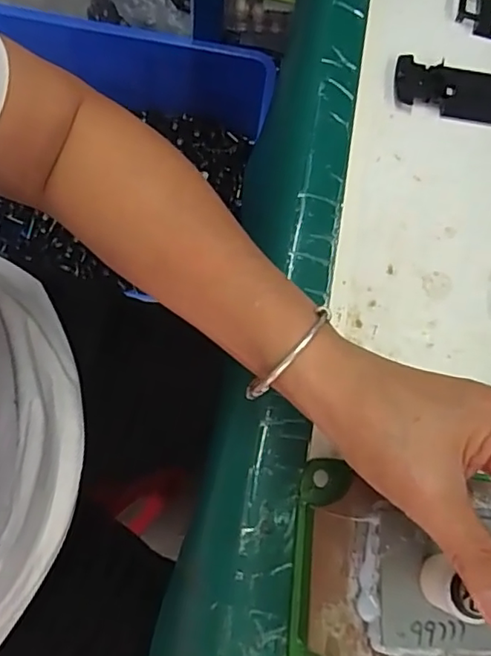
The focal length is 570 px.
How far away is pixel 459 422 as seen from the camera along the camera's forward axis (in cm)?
23.7

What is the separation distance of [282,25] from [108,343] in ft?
2.114

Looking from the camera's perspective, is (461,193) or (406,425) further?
(461,193)

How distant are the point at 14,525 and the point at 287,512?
18.5cm

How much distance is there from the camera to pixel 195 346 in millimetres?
574

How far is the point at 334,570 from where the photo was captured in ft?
1.011

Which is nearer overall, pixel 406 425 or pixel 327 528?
pixel 406 425

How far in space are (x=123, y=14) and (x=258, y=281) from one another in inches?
40.67

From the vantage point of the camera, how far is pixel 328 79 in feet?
1.360

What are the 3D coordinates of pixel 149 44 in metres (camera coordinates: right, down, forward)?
(-0.166, -0.503, 0.951)

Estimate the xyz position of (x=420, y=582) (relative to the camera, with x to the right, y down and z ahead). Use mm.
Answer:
(89, 125, 300)

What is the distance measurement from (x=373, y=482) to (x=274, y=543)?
11.3cm

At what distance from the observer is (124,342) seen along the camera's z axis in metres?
0.584

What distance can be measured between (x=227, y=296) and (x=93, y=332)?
0.337m

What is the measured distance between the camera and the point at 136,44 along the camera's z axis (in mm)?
955

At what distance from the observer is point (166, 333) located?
0.575m

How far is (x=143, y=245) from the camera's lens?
0.971ft

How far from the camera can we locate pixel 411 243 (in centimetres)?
38.9

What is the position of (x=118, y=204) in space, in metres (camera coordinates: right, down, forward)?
(-0.065, -0.066, 0.292)

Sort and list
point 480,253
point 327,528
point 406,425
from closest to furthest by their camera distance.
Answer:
point 406,425
point 327,528
point 480,253

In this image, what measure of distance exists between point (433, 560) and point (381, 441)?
10.1 centimetres

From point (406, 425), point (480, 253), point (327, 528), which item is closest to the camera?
point (406, 425)
